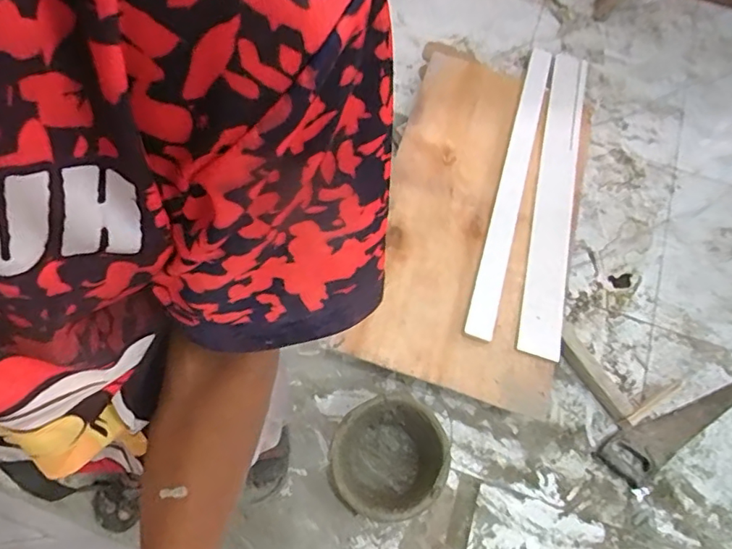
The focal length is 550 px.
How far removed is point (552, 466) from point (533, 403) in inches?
6.56

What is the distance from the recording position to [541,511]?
1193 millimetres

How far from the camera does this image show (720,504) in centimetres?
118.9

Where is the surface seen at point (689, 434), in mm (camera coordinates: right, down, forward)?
(747, 368, 1245)

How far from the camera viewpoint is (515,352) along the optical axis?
4.032 ft

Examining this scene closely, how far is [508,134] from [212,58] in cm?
141.8

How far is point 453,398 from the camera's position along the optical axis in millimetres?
1270

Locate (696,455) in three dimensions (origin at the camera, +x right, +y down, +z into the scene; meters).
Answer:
(0.754, 0.413, 1.229)

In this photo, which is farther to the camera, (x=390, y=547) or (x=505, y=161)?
(x=505, y=161)

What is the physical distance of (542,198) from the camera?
141.0 centimetres

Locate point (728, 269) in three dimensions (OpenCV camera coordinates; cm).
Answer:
(94.0, -1.2, 139.9)

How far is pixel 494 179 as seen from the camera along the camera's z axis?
54.49 inches

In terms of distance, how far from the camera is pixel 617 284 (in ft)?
4.561

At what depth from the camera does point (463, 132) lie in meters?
1.469

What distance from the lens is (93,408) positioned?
12.25 inches

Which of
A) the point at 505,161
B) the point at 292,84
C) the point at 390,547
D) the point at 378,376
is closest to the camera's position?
the point at 292,84

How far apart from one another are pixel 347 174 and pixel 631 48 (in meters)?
1.729

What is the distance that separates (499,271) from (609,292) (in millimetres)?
313

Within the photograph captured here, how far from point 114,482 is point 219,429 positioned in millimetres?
948

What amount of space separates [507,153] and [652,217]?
1.396 ft

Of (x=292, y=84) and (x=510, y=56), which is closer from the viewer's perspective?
(x=292, y=84)

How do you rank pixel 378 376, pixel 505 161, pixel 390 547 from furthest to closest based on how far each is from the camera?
pixel 505 161 > pixel 378 376 > pixel 390 547

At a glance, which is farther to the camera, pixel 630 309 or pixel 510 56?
pixel 510 56
